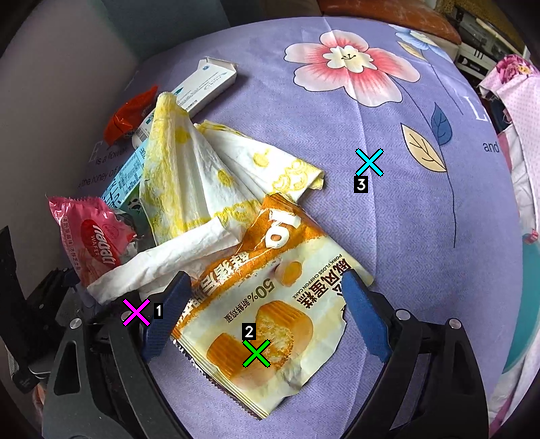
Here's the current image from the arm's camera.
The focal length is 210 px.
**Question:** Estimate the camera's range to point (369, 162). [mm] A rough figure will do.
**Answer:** 143 mm

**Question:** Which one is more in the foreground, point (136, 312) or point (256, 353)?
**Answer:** Point (136, 312)

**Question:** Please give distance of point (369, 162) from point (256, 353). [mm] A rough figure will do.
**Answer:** 155 mm

